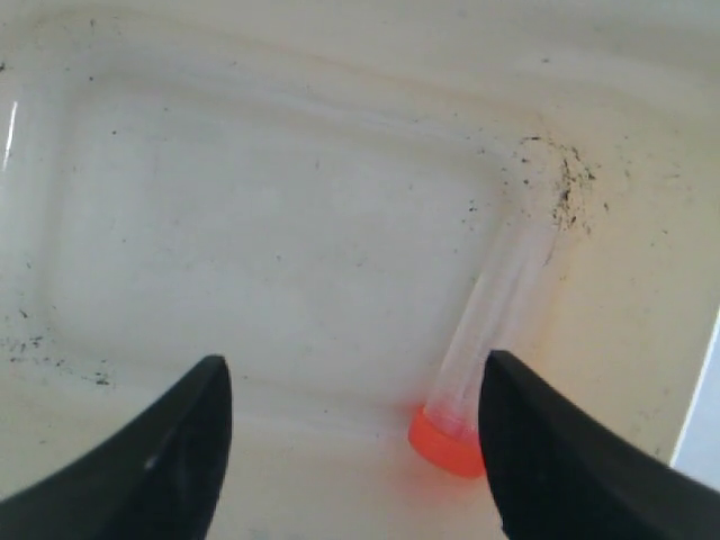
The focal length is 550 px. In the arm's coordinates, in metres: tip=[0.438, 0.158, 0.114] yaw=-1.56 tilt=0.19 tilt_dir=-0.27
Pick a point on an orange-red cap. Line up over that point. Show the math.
Orange-red cap: at (447, 444)
Where the gripper would land: (338, 274)
Gap right in the picture ≈ 0.046 m
Gap up in the picture ≈ -0.070 m
Picture right, in the arm's axes = (cos(yaw), sin(yaw)) = (cos(-1.56), sin(-1.56)) = (0.011, -1.000)
Picture up, in the arm's axes = (-sin(yaw), cos(yaw)) = (1.000, 0.011)
Move = gap right * picture right + gap up * picture up = 0.046 * (0.011, -1.000) + (-0.070) * (1.000, 0.011) = (-0.069, -0.047) m
Target = tip + move = (0.438, 0.158) + (-0.069, -0.047) = (0.369, 0.111) m
Distance to move = sqrt((-0.069)^2 + (-0.047)^2) = 0.083 m
Lined up to begin with (within 0.02 m)? 0.083 >= 0.02, so no
